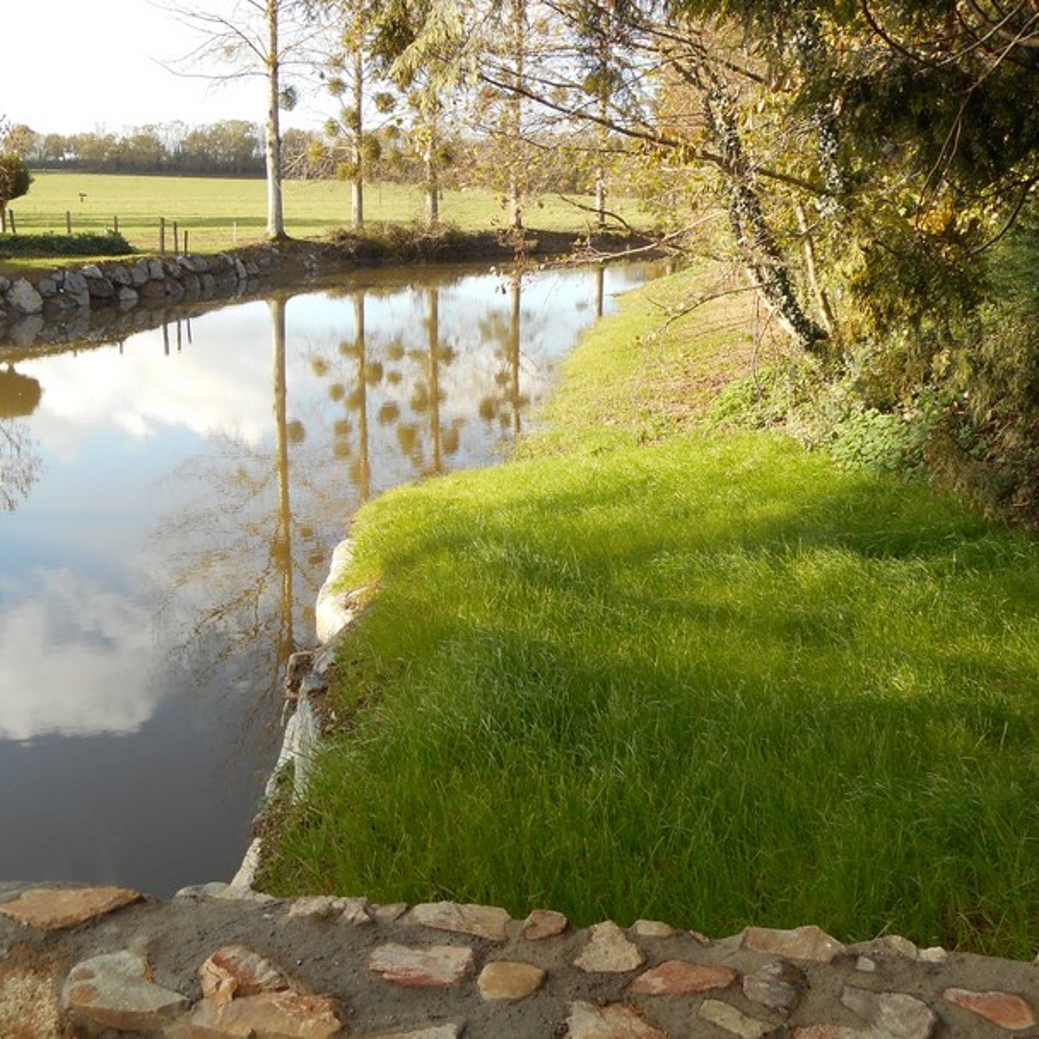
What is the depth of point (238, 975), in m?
2.219
